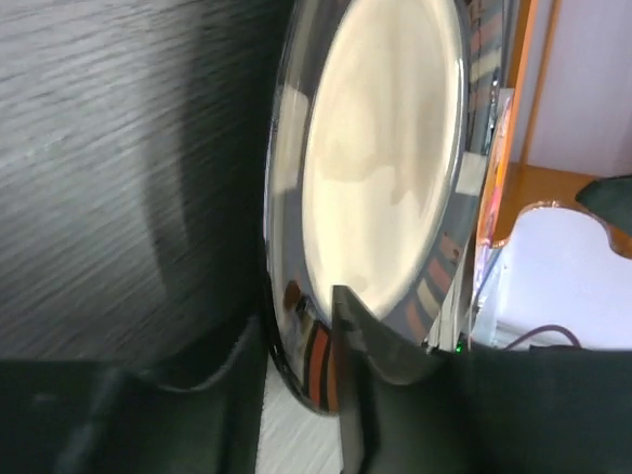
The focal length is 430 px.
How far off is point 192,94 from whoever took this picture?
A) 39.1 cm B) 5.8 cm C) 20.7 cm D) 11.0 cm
D) 11.0 cm
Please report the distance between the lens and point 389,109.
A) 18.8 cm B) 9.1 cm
A) 18.8 cm
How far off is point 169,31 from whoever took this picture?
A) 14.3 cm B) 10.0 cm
B) 10.0 cm
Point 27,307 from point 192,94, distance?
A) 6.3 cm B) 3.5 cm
A) 6.3 cm
